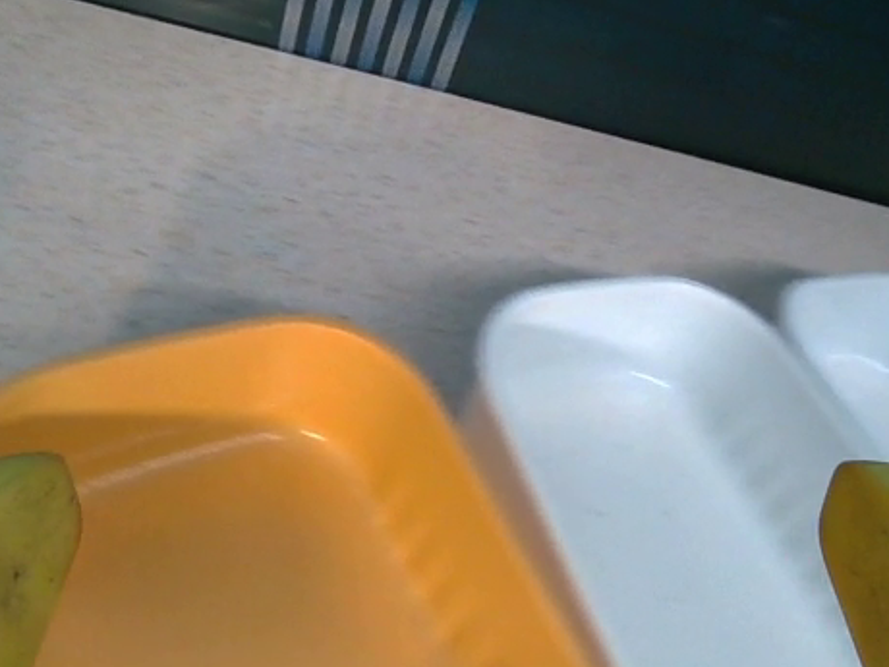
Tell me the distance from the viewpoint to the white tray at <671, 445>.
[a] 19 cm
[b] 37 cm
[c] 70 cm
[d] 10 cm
b
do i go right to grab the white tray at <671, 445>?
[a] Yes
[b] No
a
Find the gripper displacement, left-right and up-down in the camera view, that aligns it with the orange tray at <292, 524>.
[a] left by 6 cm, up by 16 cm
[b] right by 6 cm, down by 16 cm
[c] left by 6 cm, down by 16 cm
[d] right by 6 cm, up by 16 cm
c
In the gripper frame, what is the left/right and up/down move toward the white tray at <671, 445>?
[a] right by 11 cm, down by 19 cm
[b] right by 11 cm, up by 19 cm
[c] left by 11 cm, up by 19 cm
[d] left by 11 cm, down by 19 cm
a
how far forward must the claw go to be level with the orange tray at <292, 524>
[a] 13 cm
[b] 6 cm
a
